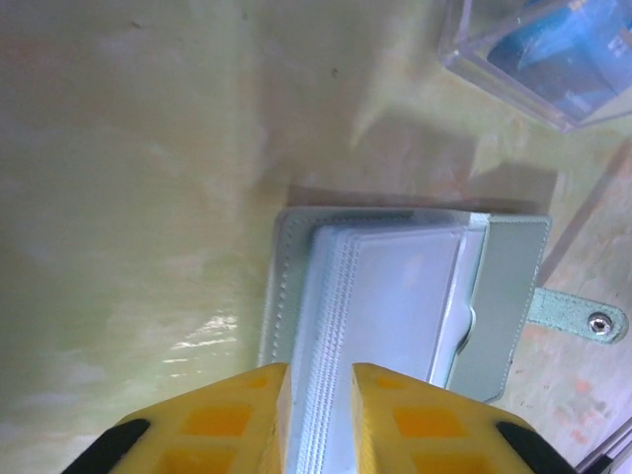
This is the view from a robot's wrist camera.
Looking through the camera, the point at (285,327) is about 4.5 inches away.
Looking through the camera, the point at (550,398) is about 11.6 inches away.
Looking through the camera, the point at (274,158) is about 4.1 inches away.
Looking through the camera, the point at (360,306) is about 4.6 inches away.
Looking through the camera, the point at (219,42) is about 3.4 inches away.
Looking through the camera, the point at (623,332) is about 7.7 inches away.
